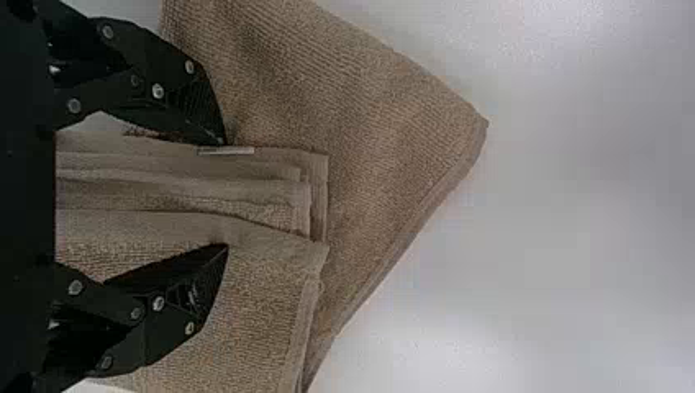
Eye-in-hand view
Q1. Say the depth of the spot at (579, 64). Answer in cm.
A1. 20.7 cm

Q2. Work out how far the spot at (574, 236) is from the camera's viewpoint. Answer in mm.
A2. 243 mm

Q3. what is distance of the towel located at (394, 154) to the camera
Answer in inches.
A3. 7.9 in

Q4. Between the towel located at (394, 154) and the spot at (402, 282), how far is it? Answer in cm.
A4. 9.3 cm

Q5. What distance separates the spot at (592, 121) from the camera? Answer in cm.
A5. 21.9 cm

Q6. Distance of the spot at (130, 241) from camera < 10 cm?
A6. no

